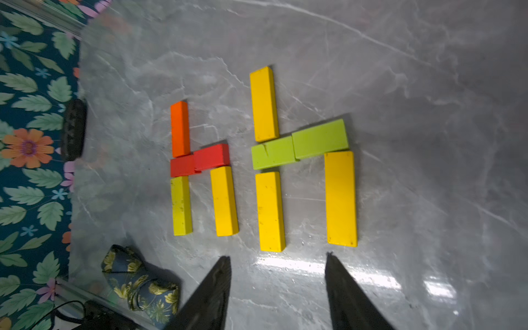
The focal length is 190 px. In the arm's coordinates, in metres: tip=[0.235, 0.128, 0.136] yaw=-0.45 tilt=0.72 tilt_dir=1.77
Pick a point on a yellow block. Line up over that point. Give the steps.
Yellow block: at (341, 227)
Spot straight below the gripper: (324, 221)
Gap right in the image ≈ 0.017 m
Gap up in the image ≈ -0.004 m
Image right, in the arm's axes = (cos(yaw), sin(yaw)) = (cos(-0.45), sin(-0.45)) = (0.900, -0.435)
Image up, in the arm's axes = (-sin(yaw), cos(yaw)) = (0.435, 0.900)
Move = gap right · image right + gap up · image up = 0.017 · (0.900, -0.435) + (-0.004) · (0.435, 0.900) = (0.014, -0.011) m
Goal = tip + move = (0.235, 0.128) + (0.014, -0.011) = (0.249, 0.117) m
Distance to move = √(0.014² + (-0.011)²) = 0.018 m
Lined up already (within 0.02 m)? 0.018 < 0.02, so yes
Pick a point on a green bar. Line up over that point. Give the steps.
Green bar: at (323, 139)
Spot straight below the gripper: (324, 221)
Gap right in the image ≈ 0.001 m
Gap up in the image ≈ 0.084 m
Image right, in the arm's axes = (cos(yaw), sin(yaw)) = (cos(-0.45), sin(-0.45)) = (0.900, -0.435)
Image up, in the arm's axes = (-sin(yaw), cos(yaw)) = (0.435, 0.900)
Move = gap right · image right + gap up · image up = 0.001 · (0.900, -0.435) + 0.084 · (0.435, 0.900) = (0.037, 0.075) m
Goal = tip + move = (0.235, 0.128) + (0.037, 0.075) = (0.272, 0.203) m
Distance to move = √(0.037² + 0.075²) = 0.084 m
Lined up already (within 0.02 m)? 0.084 ≥ 0.02, so no
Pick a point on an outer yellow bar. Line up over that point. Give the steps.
Outer yellow bar: at (222, 189)
Spot straight below the gripper: (324, 221)
Gap right in the image ≈ -0.140 m
Gap up in the image ≈ 0.029 m
Image right, in the arm's axes = (cos(yaw), sin(yaw)) = (cos(-0.45), sin(-0.45)) = (0.900, -0.435)
Image up, in the arm's axes = (-sin(yaw), cos(yaw)) = (0.435, 0.900)
Move = gap right · image right + gap up · image up = -0.140 · (0.900, -0.435) + 0.029 · (0.435, 0.900) = (-0.113, 0.087) m
Goal = tip + move = (0.235, 0.128) + (-0.113, 0.087) = (0.122, 0.215) m
Distance to move = √((-0.113)² + 0.087²) = 0.143 m
Lined up already (within 0.02 m)? 0.143 ≥ 0.02, so no
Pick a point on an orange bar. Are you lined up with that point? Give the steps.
Orange bar: at (178, 109)
Spot straight below the gripper: (324, 221)
Gap right in the image ≈ -0.241 m
Gap up in the image ≈ 0.154 m
Image right, in the arm's axes = (cos(yaw), sin(yaw)) = (cos(-0.45), sin(-0.45)) = (0.900, -0.435)
Image up, in the arm's axes = (-sin(yaw), cos(yaw)) = (0.435, 0.900)
Move = gap right · image right + gap up · image up = -0.241 · (0.900, -0.435) + 0.154 · (0.435, 0.900) = (-0.150, 0.243) m
Goal = tip + move = (0.235, 0.128) + (-0.150, 0.243) = (0.085, 0.371) m
Distance to move = √((-0.150)² + 0.243²) = 0.286 m
Lined up (within 0.02 m)? 0.286 ≥ 0.02, so no
